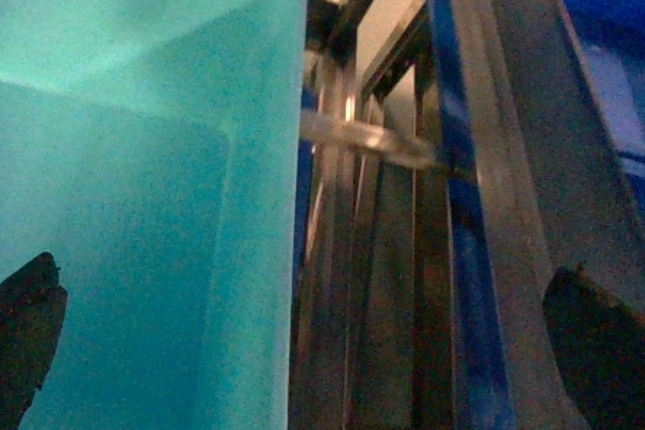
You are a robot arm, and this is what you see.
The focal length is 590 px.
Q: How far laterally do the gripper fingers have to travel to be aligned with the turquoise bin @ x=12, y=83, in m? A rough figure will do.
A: Around 0.12 metres left.
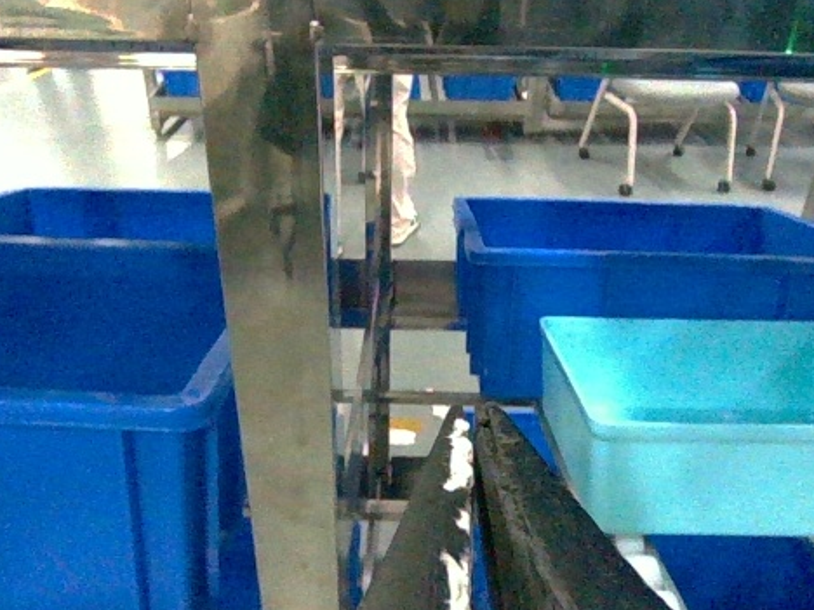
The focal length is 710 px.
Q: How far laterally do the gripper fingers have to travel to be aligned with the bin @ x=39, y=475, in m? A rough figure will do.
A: Around 0.21 metres left.
